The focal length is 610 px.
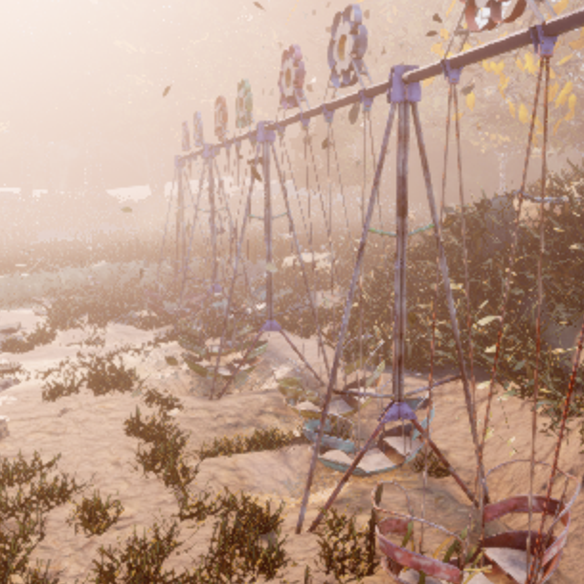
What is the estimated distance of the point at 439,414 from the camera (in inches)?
559

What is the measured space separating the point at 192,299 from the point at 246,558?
54.7 ft

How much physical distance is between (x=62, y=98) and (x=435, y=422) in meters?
63.9

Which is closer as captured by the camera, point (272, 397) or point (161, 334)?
point (272, 397)

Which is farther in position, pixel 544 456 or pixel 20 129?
pixel 20 129

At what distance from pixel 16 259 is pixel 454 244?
2706 centimetres

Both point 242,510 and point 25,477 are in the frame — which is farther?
point 25,477

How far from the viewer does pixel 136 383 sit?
1539 cm

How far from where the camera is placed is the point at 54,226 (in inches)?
2375

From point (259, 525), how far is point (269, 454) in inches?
93.6

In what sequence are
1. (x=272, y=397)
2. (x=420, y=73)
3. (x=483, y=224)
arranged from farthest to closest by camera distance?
(x=483, y=224) → (x=272, y=397) → (x=420, y=73)

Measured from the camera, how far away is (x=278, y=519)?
8.90m

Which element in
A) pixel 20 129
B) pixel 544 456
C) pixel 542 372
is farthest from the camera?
pixel 20 129

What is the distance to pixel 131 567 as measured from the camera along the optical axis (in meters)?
7.55

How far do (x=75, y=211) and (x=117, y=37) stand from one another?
64.3 feet

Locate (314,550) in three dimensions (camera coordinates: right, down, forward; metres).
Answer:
(0.26, 3.48, 8.16)

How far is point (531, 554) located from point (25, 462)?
821 cm

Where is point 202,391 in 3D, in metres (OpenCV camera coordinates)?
(-2.51, 2.71, 16.24)

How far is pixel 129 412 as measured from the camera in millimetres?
13352

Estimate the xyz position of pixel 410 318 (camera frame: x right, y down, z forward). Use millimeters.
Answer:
(2045, 513, 11384)

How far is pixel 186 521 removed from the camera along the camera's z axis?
892cm

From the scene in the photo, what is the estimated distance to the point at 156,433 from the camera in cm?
1181

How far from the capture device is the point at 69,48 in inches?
2508
